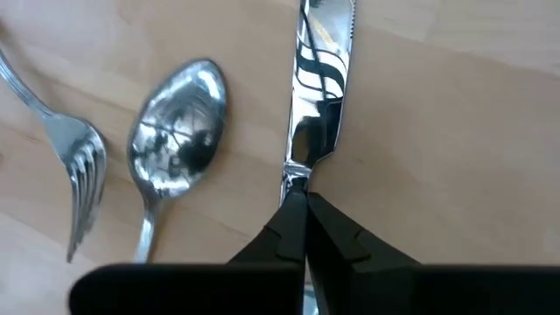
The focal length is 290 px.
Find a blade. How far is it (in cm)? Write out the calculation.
Position in the image: (325, 24)
Endpoints: (291, 98), (343, 103)
Size in the image = √((343 - 291)² + (103 - 98)²) = 52 px
True size ≈ 1.9 cm
Depth = focal length × true size / size in the image = 290 × 1.9 / 52 = 10.6 cm
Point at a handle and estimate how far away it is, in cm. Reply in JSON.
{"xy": [18, 87], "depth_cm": 13.7}
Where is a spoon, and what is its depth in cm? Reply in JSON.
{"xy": [176, 131], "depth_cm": 11.7}
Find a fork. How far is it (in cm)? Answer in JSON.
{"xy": [74, 138], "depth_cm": 13.2}
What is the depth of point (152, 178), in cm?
12.2
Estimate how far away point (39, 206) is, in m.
0.14
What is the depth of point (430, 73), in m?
0.10
